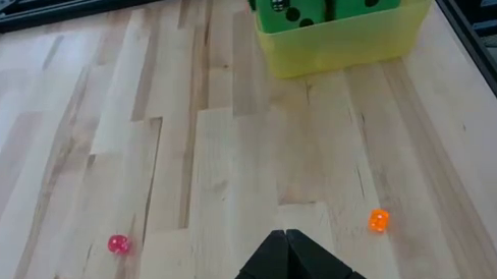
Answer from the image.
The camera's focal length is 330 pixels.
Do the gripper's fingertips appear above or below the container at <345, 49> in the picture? below
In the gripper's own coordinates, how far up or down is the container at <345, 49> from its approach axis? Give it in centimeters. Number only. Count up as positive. 7.2
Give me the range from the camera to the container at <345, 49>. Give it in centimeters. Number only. 36.2
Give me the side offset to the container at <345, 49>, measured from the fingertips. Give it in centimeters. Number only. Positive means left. -8.7
